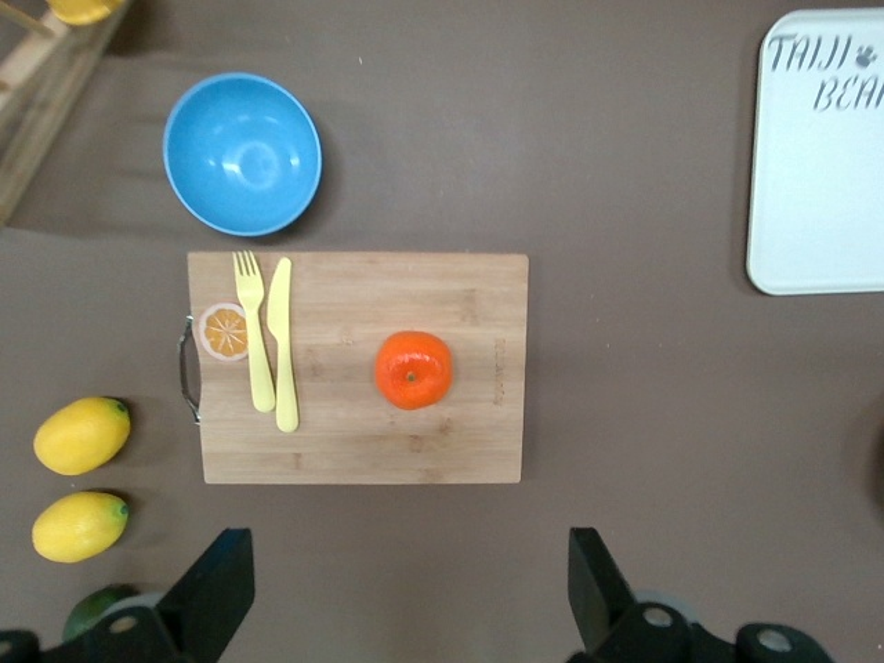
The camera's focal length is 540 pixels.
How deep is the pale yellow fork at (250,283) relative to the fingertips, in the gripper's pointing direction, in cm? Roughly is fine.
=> Roughly 36 cm ahead of the tips.
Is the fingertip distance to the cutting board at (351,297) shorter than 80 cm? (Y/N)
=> Y
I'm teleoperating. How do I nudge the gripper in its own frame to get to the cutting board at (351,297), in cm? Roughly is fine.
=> The fingertips will meet the cutting board at (351,297) after a gripper-frame move of 8 cm left, 7 cm up and 37 cm forward.
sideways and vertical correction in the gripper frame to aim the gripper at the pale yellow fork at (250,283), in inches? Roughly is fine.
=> Move the gripper 7 in left and 3 in up.
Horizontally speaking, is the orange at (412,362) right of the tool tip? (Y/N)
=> N
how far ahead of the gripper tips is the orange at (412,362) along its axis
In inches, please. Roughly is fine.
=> Estimated 13 in.
